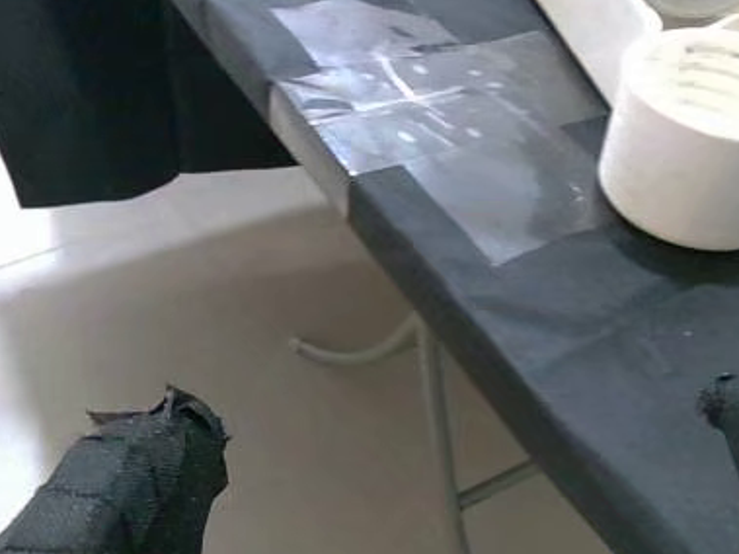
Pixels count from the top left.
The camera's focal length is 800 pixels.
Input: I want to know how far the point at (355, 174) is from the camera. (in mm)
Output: 251 mm
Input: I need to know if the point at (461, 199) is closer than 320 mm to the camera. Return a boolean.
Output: true
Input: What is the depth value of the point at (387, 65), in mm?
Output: 296 mm
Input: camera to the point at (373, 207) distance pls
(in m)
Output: 0.241 m
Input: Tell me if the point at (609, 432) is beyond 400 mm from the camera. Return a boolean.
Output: false
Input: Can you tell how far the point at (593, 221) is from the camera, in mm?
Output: 235 mm
